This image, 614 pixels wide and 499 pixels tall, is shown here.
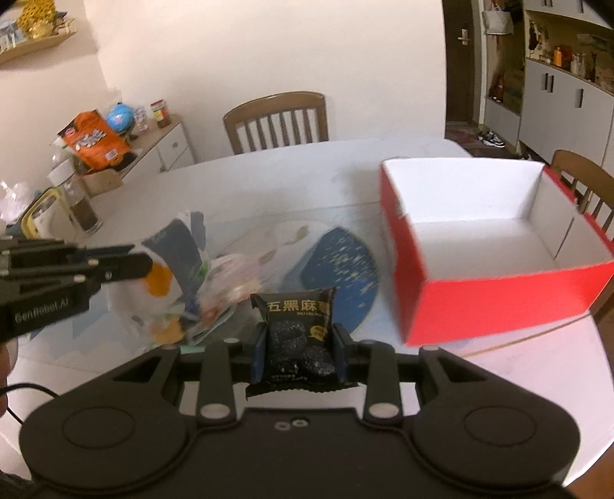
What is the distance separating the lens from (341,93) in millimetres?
1121

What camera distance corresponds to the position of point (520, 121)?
1.72m

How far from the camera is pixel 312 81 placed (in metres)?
1.08

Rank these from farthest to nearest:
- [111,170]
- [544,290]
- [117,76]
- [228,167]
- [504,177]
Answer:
1. [117,76]
2. [111,170]
3. [228,167]
4. [504,177]
5. [544,290]

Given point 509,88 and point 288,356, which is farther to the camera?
point 509,88

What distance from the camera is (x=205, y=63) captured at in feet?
3.27

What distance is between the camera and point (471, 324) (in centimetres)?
24.2

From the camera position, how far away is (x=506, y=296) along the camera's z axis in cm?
20.9

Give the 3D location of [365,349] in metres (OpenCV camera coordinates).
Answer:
(0.023, 0.031, 0.098)

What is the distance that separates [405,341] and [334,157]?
460 millimetres

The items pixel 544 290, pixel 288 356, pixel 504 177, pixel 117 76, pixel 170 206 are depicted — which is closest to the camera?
pixel 288 356

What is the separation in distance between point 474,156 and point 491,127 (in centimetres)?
68.9

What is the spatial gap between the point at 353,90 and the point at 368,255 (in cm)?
106.3

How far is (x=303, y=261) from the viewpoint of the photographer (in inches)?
15.71

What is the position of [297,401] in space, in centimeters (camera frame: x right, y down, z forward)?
(-0.3, 13.3, 25.3)

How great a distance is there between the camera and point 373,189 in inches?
19.59

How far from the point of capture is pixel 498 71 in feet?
5.96

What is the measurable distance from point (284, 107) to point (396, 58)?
0.57 metres

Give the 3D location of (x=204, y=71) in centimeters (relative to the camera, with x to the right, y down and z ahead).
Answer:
(-43.7, -86.5, 102.7)

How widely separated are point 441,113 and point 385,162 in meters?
1.17

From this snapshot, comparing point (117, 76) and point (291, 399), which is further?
point (117, 76)

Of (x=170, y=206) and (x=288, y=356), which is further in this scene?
(x=170, y=206)

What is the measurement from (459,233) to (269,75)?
110.2cm
